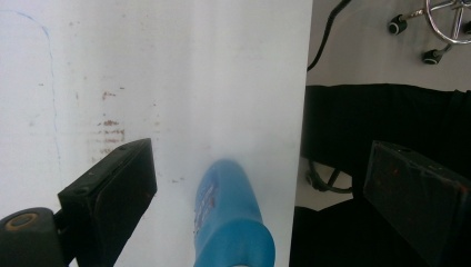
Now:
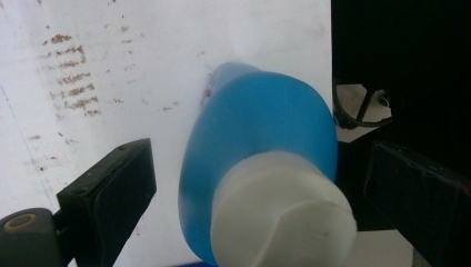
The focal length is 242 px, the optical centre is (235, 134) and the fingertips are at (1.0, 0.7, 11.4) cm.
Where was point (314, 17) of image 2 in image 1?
[290, 135]
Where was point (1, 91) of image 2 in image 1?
[56, 151]
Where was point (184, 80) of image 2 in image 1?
[192, 164]
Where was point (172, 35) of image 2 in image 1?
[190, 132]
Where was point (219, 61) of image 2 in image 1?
[219, 155]
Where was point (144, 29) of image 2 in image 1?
[171, 126]
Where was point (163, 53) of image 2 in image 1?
[181, 144]
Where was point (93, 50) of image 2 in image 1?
[131, 134]
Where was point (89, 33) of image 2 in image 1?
[131, 123]
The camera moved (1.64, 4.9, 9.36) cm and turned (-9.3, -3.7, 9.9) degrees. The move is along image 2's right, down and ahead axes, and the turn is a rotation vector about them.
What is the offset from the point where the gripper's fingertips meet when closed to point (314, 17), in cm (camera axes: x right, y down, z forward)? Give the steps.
Same point in image 1: (290, 135)
Lens distortion: small
Without the rotation = (290, 135) rotated by (9.3, 3.7, -9.9) degrees = (304, 84)
Parallax in y = 84 - 17 = 67 px
Pixels from centre = 84 - 134 = -50 px
Depth = (focal length · move down - pixels from centre · move ahead) / parallax = (242 · 4.9 - (-50) · 9.36) / 67 = (1185.8 - (-468)) / 67 = 1653.8 / 67 = 24.7 cm
Right of the camera ≈ 8.2 cm
Down from the camera ≈ -12.1 cm
From the fingertips = (right, down, depth) - fingertips = (8.2, -12.1, 24.7) - (1.0, 0.7, 11.4) = (7.2, -12.8, 13.3) cm
If I closed now, would that point be between the fingertips? no
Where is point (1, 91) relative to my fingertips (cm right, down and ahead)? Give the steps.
Same point in image 1: (56, 151)
Lens distortion: small
Without the rotation = (56, 151) rotated by (9.3, 3.7, -9.9) degrees = (82, 140)
Parallax in x = 82 - 1 = 81 px
Pixels from centre = 82 - 235 = -153 px
Depth = (focal length · move right - pixels from centre · move ahead) / parallax = (242 · 1.64 - (-153) · 9.36) / 81 = (396.88 - (-1432.08)) / 81 = 1828.96 / 81 = 22.6 cm
Right of the camera ≈ -22.1 cm
Down from the camera ≈ -4.0 cm
From the fingertips = (right, down, depth) - fingertips = (-22.1, -4.0, 22.6) - (1.0, 0.7, 11.4) = (-23.1, -4.7, 11.2) cm
If I closed now, would that point be between the fingertips? no
